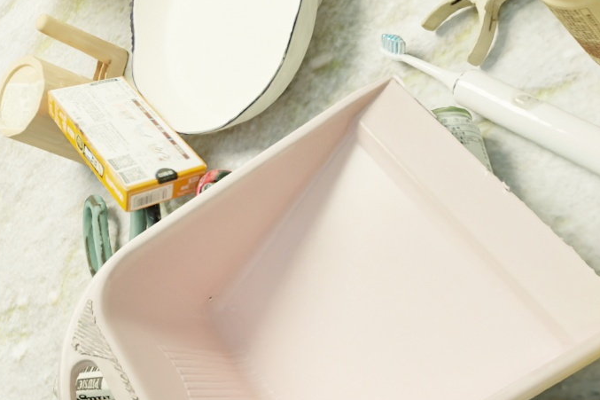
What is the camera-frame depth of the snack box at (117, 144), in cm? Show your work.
Edges: (81, 84), (174, 198)
Real span parallel to the image plane ≈ 12.5 cm
Apparent span = √((174 − 81)² + (198 − 84)²) = 147 px
Focal length ≈ 810 px
Distance from the camera = focal length × real span / apparent span = 810 × 12.5 / 147 = 68.9 cm
